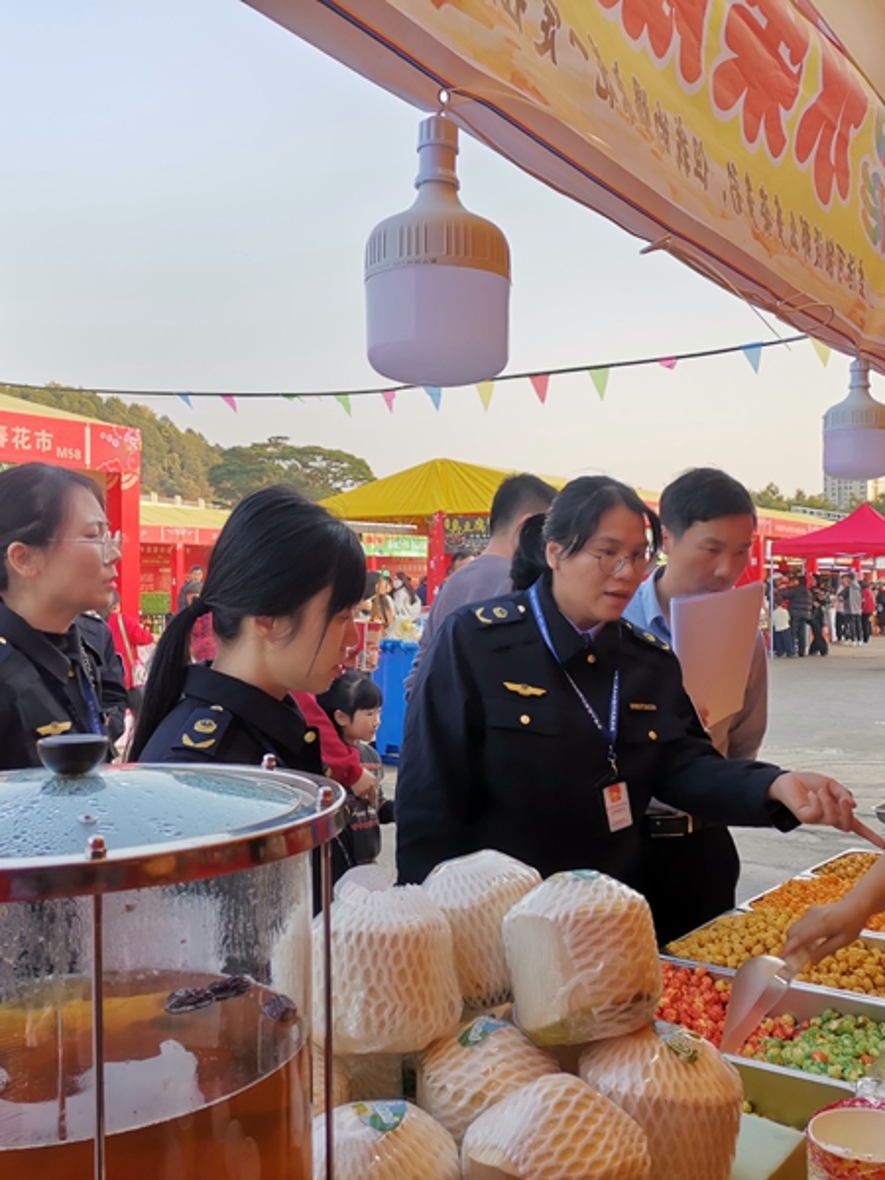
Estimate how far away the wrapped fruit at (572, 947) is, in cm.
97.0
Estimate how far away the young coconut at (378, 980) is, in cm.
100.0
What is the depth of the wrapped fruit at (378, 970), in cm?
100.0
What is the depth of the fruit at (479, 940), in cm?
112.0
